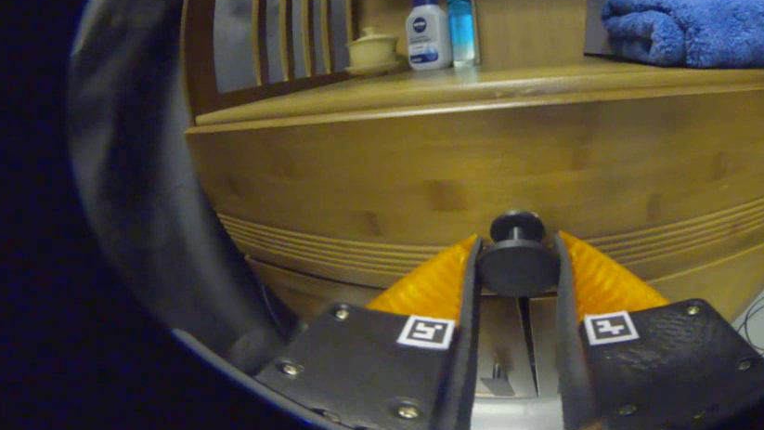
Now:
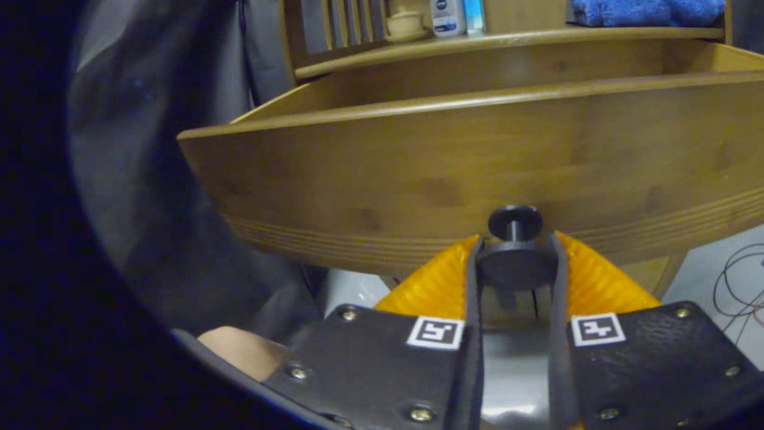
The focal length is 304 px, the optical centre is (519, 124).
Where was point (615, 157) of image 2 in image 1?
moved
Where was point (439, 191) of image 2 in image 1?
moved
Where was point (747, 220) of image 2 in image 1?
moved
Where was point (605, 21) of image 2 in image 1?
[692, 57]
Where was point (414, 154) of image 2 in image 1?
moved
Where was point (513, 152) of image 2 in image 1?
moved
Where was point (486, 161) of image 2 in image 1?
moved
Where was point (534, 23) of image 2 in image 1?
[542, 55]
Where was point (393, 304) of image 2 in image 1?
on the gripper
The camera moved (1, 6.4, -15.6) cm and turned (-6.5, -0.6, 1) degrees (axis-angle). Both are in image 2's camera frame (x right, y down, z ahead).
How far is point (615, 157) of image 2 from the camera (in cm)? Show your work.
Match in image 1: it moved, so can't triangulate
Estimated depth: about 15.0 cm
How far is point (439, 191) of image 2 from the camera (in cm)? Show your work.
Match in image 1: it moved, so can't triangulate
Estimated depth: about 15.3 cm
